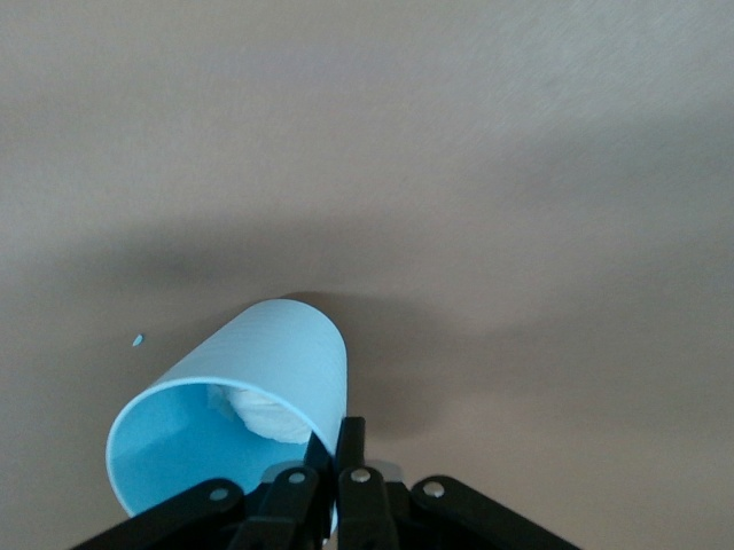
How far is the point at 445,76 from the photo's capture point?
18.4 cm

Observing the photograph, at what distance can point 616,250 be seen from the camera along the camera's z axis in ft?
0.650

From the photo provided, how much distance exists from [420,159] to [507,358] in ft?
0.340

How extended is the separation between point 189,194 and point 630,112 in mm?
195

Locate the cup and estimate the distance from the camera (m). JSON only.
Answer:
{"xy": [236, 408], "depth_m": 0.200}

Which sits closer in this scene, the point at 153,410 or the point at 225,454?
the point at 153,410

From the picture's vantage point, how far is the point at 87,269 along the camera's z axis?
0.219 metres

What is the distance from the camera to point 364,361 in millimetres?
221

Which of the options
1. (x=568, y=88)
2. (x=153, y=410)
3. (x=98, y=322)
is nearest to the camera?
(x=153, y=410)

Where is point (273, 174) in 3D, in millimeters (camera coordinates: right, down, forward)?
(-43, -46, 200)

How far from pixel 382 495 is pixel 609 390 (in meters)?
0.158

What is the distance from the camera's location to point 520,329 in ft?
0.693

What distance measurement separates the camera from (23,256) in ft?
0.720

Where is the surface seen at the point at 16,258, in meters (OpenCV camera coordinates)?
(-0.177, -0.009, 0.220)

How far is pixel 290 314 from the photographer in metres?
0.191

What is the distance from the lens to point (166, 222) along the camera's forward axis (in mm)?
210

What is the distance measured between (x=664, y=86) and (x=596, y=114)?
0.091ft
